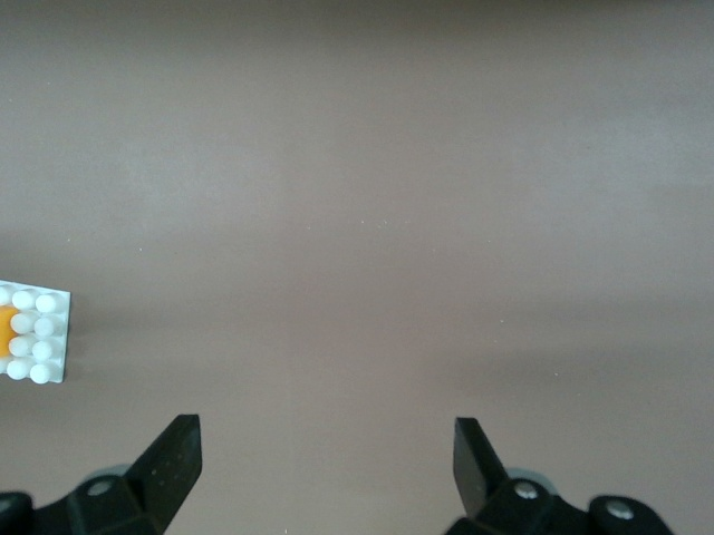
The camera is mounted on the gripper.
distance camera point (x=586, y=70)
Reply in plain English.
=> In camera coordinates, point (x=586, y=70) has a depth of 0.52 m.
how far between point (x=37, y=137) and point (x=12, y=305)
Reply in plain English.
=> Point (x=12, y=305) lies at a distance from point (x=37, y=137) of about 0.22 m.
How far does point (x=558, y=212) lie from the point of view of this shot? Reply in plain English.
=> From the viewpoint of this photo, point (x=558, y=212) is 0.54 m away.
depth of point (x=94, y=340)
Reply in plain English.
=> The distance from the camera to point (x=94, y=340) is 0.58 m.
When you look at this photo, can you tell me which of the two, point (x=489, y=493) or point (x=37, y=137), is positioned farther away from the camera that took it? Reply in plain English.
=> When point (x=489, y=493) and point (x=37, y=137) are compared by camera distance, the farther is point (x=37, y=137).
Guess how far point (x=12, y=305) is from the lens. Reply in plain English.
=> In camera coordinates, point (x=12, y=305) has a depth of 0.57 m.
